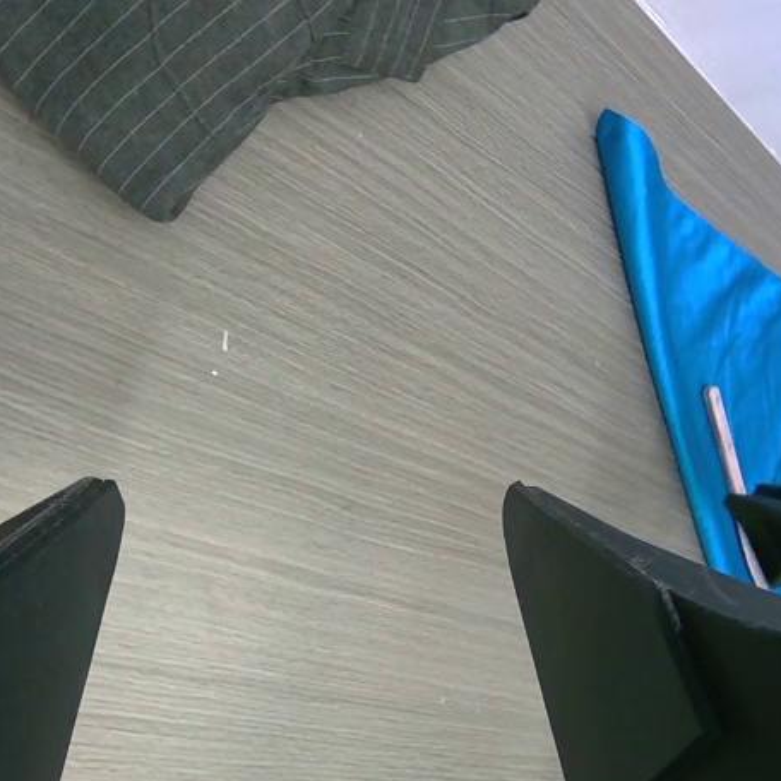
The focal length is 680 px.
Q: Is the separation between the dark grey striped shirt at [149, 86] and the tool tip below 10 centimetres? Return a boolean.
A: false
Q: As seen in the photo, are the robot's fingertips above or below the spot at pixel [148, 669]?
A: above
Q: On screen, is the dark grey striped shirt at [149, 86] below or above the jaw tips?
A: above
